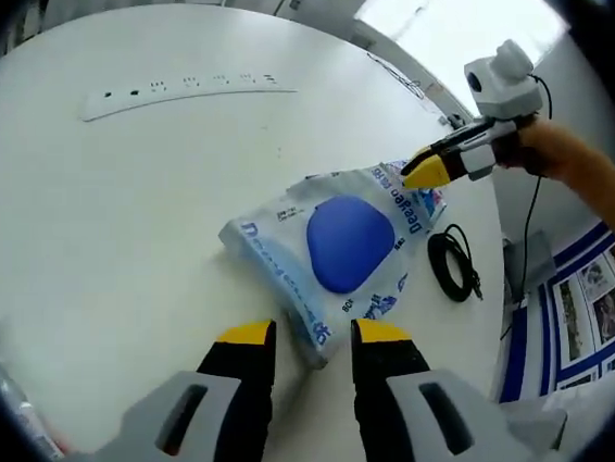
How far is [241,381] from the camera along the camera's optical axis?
63mm

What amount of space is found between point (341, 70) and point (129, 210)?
1.943 ft

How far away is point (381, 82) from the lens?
67.3 cm

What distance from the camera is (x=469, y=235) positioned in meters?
0.39

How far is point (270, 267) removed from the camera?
0.428 ft

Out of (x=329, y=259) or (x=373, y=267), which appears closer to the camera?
(x=329, y=259)

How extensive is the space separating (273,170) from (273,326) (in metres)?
0.14

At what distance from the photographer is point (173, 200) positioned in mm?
142

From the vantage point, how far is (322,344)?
130 mm

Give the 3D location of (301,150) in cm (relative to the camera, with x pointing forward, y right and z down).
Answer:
(23.5, -0.7, -8.6)

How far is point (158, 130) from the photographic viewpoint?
0.16 m

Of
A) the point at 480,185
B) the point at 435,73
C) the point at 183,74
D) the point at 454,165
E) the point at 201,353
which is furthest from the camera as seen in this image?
the point at 435,73

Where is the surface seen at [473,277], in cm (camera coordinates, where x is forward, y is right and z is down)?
(27.3, 24.7, 7.3)

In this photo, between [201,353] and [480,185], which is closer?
[201,353]

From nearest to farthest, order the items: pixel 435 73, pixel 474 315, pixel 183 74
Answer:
pixel 183 74, pixel 474 315, pixel 435 73

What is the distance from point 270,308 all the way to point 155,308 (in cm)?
7.4

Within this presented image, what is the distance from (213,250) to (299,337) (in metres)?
0.08

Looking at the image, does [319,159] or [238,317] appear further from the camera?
[319,159]

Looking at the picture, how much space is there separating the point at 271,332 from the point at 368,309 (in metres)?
0.10

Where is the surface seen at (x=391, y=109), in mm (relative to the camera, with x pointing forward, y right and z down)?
(513, 221, -320)

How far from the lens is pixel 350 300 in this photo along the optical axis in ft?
0.55

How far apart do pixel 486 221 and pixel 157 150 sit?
0.75 m

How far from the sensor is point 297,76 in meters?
0.33
